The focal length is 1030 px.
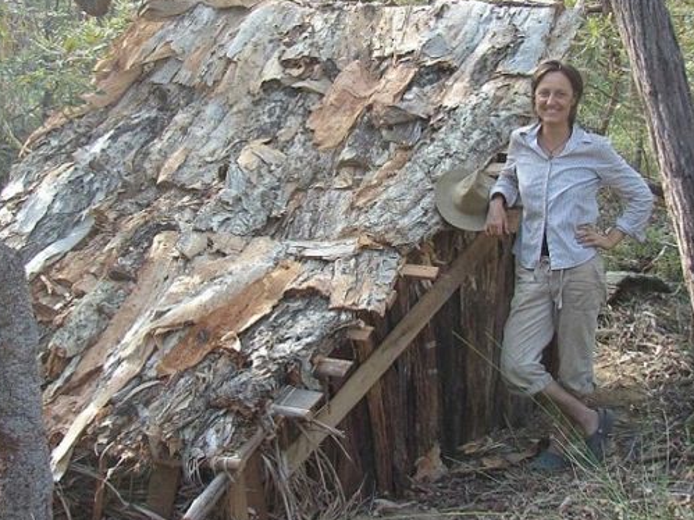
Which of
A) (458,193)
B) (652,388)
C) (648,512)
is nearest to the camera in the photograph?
(648,512)

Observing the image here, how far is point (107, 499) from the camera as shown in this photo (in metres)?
4.39

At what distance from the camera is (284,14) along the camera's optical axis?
6342 mm

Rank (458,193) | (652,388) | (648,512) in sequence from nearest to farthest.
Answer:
1. (648,512)
2. (458,193)
3. (652,388)

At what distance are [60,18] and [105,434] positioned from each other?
30.5 ft

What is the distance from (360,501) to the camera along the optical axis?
16.0ft

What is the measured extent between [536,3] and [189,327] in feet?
9.05

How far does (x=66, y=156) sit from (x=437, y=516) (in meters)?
2.92

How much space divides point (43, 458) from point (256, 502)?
951 millimetres

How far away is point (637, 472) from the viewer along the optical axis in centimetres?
477

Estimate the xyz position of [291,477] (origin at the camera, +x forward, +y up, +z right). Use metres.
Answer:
(4.51, -0.94, -0.24)

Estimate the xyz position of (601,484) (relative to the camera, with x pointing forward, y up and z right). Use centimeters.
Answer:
(433, -94, 107)

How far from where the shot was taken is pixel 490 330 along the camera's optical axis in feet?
17.9

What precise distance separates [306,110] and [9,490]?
8.58 feet

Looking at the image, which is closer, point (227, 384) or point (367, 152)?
point (227, 384)

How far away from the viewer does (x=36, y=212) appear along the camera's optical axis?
551 cm

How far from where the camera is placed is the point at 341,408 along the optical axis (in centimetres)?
462

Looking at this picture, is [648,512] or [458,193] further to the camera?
[458,193]

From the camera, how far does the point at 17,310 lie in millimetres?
3688

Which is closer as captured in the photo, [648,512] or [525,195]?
[648,512]

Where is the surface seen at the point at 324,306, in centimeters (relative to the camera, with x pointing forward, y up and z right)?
(446, -20, -9)

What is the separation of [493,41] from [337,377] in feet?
7.18

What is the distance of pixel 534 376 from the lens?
496 centimetres
